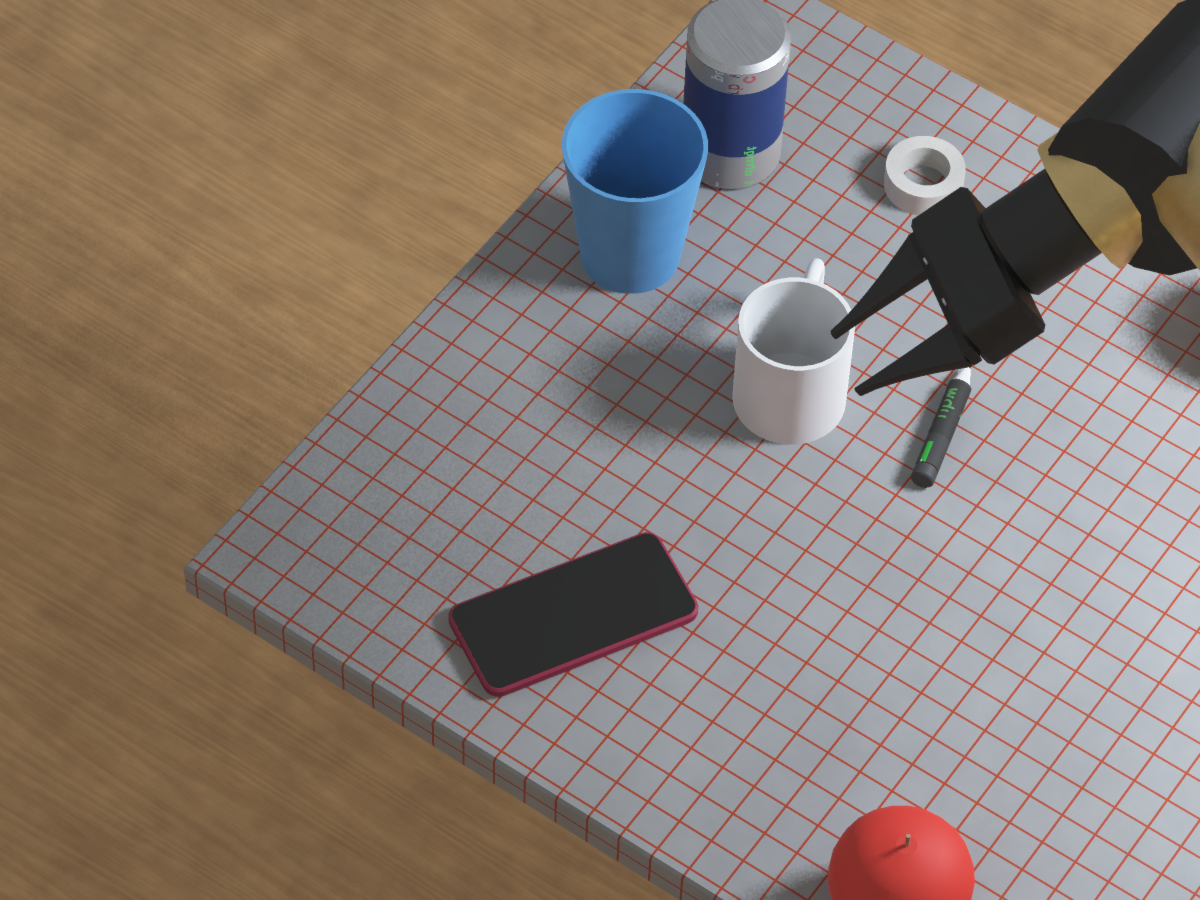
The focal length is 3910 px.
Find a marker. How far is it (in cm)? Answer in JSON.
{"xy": [942, 430], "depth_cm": 243.4}
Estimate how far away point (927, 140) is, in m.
2.564
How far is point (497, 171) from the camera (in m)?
3.529
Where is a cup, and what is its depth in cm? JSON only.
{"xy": [633, 185], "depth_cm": 252.2}
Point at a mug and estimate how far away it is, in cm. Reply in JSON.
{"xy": [792, 359], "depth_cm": 247.7}
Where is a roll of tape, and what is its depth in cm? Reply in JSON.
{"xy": [922, 156], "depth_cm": 256.8}
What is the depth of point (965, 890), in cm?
220.1
